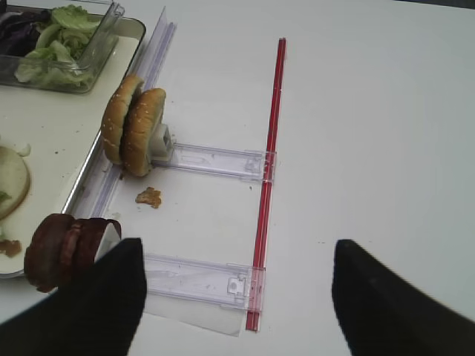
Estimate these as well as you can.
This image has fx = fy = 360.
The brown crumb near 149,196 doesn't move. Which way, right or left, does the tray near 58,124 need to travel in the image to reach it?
right
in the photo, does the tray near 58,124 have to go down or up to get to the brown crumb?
down
